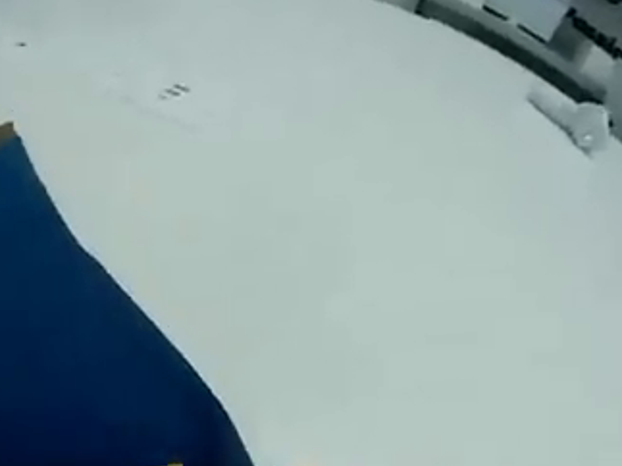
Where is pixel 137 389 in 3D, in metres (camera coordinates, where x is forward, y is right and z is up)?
(0.127, -0.060, -0.056)

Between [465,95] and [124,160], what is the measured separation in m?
0.370

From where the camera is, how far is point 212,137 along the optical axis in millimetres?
242

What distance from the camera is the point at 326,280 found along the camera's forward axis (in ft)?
0.617

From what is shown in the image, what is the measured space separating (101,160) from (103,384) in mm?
134

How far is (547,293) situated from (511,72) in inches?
20.93

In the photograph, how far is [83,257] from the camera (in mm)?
158

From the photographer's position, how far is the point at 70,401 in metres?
0.116

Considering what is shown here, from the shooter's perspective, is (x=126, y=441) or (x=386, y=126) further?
(x=386, y=126)

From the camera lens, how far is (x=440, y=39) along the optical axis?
591mm

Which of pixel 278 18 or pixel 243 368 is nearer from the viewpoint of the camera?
pixel 243 368

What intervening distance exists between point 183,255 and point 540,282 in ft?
0.718

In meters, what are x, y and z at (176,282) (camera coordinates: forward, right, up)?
(0.166, -0.057, -0.021)

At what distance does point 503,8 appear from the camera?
1.551 m

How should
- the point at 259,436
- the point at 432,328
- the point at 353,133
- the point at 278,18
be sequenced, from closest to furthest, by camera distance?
1. the point at 259,436
2. the point at 432,328
3. the point at 353,133
4. the point at 278,18

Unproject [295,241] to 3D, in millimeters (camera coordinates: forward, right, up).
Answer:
(199, -7, -4)

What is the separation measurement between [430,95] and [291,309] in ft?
0.996

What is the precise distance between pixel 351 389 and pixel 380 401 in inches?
0.52

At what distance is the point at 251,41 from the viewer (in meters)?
0.370

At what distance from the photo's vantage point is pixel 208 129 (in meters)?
0.247

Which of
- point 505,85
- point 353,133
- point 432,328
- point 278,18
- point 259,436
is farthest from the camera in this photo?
point 505,85

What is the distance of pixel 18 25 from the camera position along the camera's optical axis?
0.338 meters

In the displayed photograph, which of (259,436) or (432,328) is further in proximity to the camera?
(432,328)
